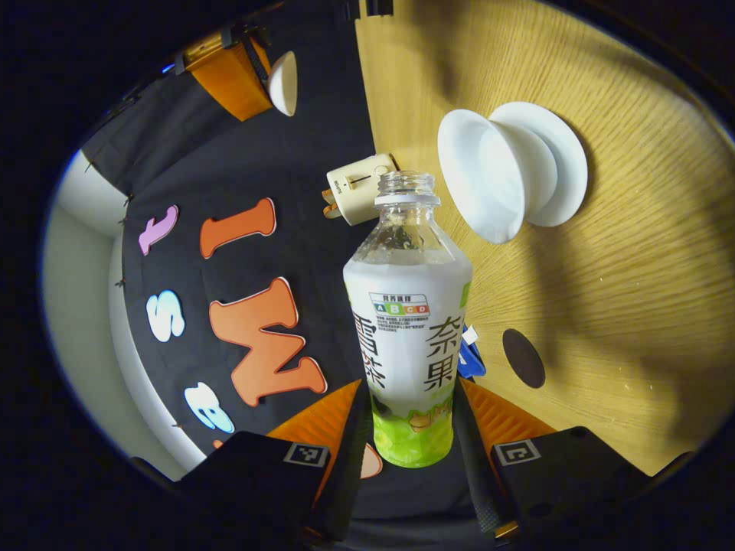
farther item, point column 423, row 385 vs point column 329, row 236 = point column 329, row 236
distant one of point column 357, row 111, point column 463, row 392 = point column 357, row 111
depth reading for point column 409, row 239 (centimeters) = 9.2
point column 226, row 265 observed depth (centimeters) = 65.0
